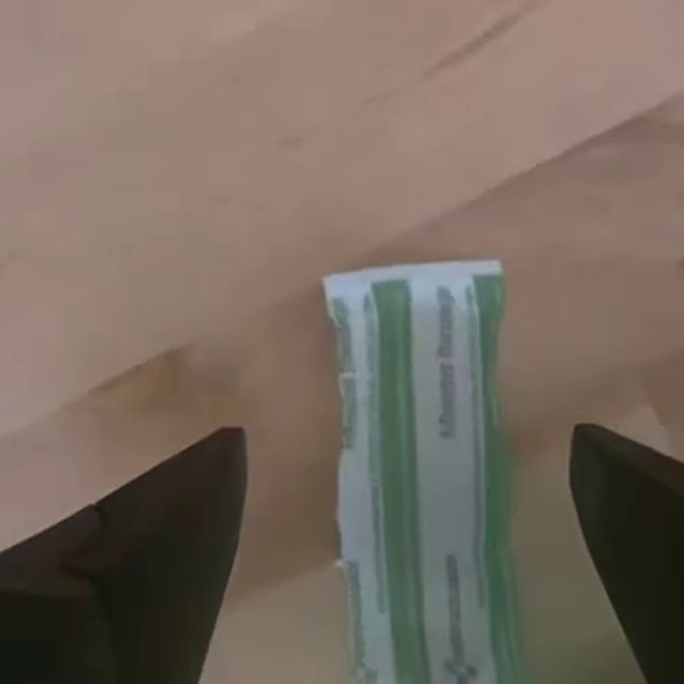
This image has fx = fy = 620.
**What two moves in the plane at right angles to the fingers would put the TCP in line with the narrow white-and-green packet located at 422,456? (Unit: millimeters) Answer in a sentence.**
Along its own axes, the gripper should go toward the narrow white-and-green packet located at 422,456 by 2 millimetres right and 7 millimetres down.

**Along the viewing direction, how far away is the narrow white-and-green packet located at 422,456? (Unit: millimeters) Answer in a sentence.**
In this image, the depth of the narrow white-and-green packet located at 422,456 is roughly 121 millimetres.

